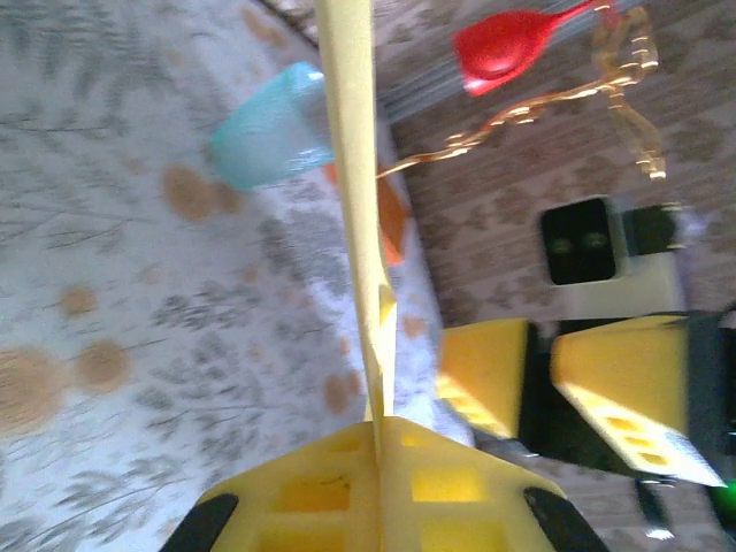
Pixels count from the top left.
The point at (468, 346) sits 0.191 meters from the camera.
The photo places the point at (125, 74) at a depth of 0.313 meters.
As the crow flies, the point at (169, 253) to the point at (468, 346) is 0.215 meters.
